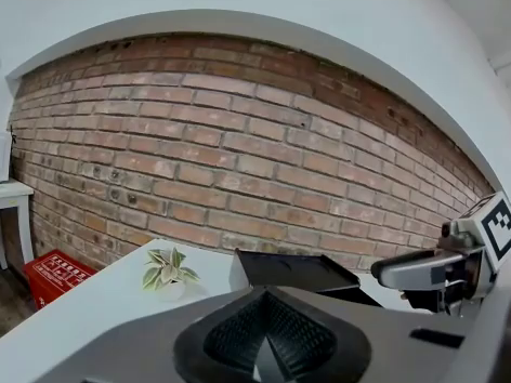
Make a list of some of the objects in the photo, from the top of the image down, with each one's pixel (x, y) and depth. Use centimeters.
- potted plant: [167, 272]; 21.6 cm
- black tray: [316, 274]; 31.7 cm

